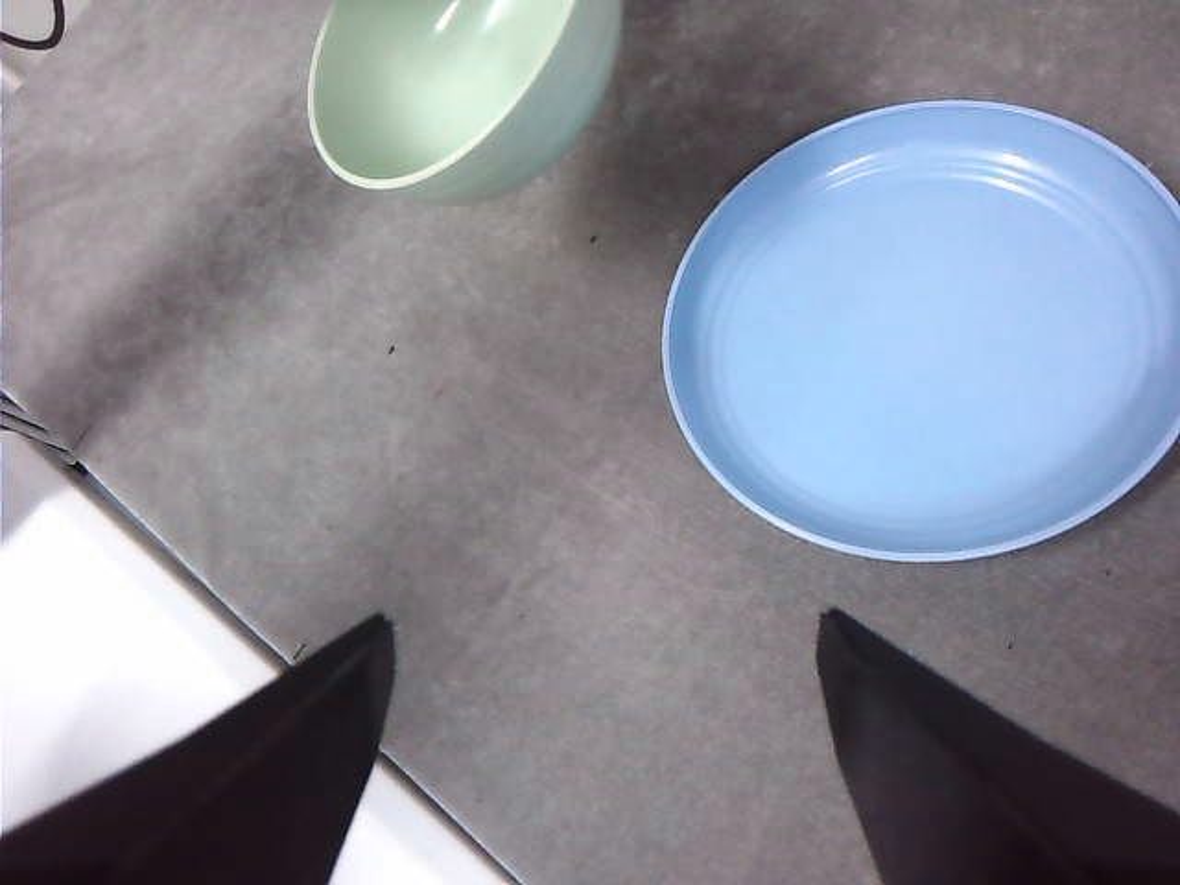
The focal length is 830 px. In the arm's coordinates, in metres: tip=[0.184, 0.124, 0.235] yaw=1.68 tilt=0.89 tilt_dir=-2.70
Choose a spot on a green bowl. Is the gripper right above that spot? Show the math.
Green bowl: pixel (439, 100)
Where the gripper would land: (822, 766)
Gap right in the image ≈ -0.127 m
Gap up in the image ≈ 0.275 m
Image right, in the arm's axes = (cos(yaw), sin(yaw)) = (cos(1.68), sin(1.68)) = (-0.109, 0.994)
Image up, in the arm's axes = (-sin(yaw), cos(yaw)) = (-0.994, -0.109)
Move = gap right · image right + gap up · image up = -0.127 · (-0.109, 0.994) + 0.275 · (-0.994, -0.109) = (-0.260, -0.156) m
Target = tip + move = (0.184, 0.124) + (-0.260, -0.156) = (-0.076, -0.032) m
Length of the move = √((-0.260)² + (-0.156)²) = 0.303 m
Lined up (within 0.02 m)? 0.303 ≥ 0.02, so no
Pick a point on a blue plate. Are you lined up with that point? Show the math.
Blue plate: pixel (924, 318)
Where the gripper would land: (822, 766)
Gap right in the image ≈ 0.062 m
Gap up in the image ≈ 0.173 m
Image right, in the arm's axes = (cos(yaw), sin(yaw)) = (cos(1.68), sin(1.68)) = (-0.109, 0.994)
Image up, in the arm's axes = (-sin(yaw), cos(yaw)) = (-0.994, -0.109)
Move = gap right · image right + gap up · image up = 0.062 · (-0.109, 0.994) + 0.173 · (-0.994, -0.109) = (-0.179, 0.043) m
Target = tip + move = (0.184, 0.124) + (-0.179, 0.043) = (0.005, 0.167) m
Length of the move = √((-0.179)² + 0.043²) = 0.184 m
Lined up (within 0.02 m)? 0.184 ≥ 0.02, so no
